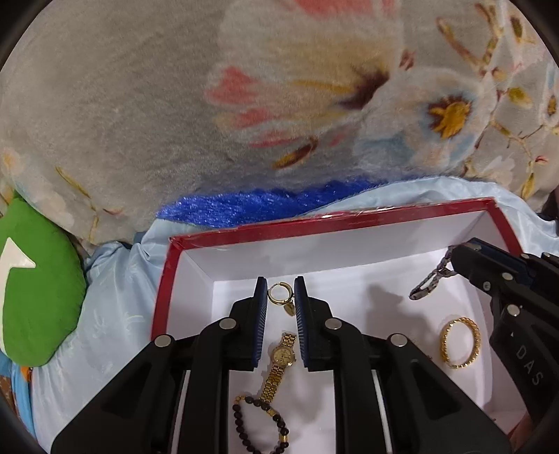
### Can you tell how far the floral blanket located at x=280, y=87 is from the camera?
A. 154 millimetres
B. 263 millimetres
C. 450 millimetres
A.

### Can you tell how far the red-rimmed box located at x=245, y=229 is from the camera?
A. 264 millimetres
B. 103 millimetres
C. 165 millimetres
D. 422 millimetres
C.

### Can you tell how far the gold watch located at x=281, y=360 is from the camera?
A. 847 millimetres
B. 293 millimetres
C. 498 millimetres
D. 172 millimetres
D.

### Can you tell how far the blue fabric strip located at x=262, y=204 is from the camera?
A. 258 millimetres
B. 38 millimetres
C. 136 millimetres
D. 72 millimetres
A.

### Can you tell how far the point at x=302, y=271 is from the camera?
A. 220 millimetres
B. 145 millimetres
A.

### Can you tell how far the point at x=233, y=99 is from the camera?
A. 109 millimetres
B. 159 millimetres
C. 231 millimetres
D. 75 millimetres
B.

